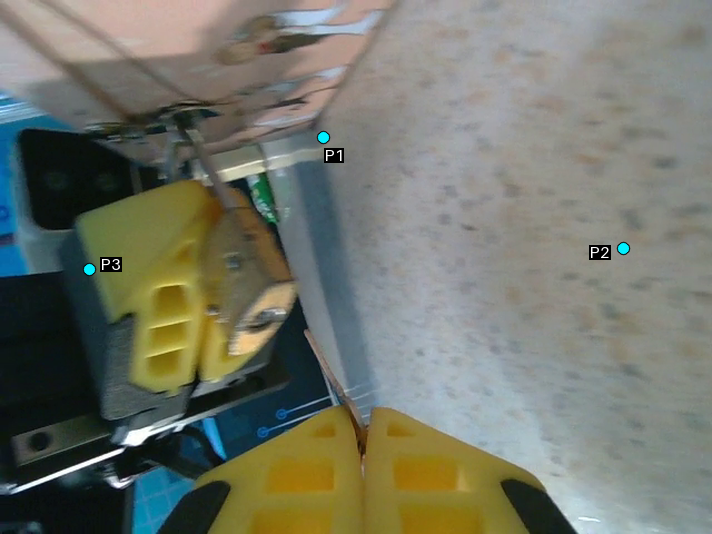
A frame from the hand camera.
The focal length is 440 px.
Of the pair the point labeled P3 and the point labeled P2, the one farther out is the point labeled P3.
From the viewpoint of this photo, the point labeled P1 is 215 mm away.
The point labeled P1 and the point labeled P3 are 131 mm apart.
